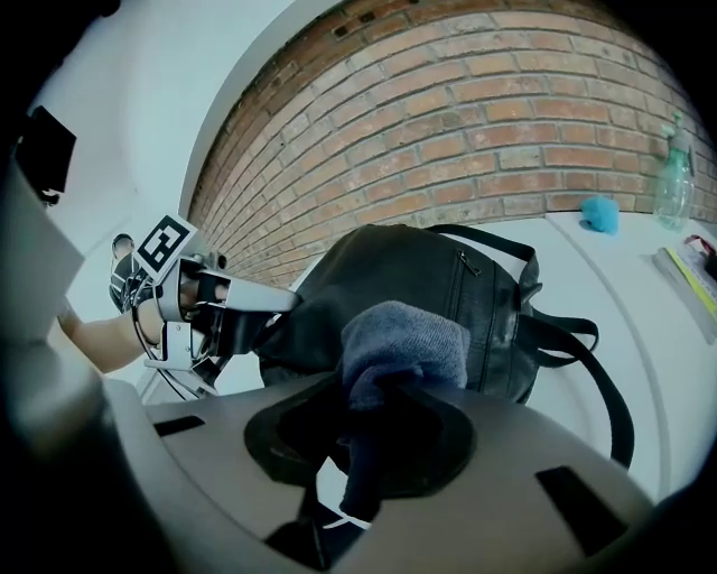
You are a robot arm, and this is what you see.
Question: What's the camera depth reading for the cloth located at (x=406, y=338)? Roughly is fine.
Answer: approximately 94 mm

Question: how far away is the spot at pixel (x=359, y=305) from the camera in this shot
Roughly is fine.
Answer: approximately 168 mm

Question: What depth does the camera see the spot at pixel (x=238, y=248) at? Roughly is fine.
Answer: approximately 972 mm

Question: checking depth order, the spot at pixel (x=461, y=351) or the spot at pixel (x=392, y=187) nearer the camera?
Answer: the spot at pixel (x=461, y=351)

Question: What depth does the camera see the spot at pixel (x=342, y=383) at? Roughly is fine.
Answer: approximately 93 mm

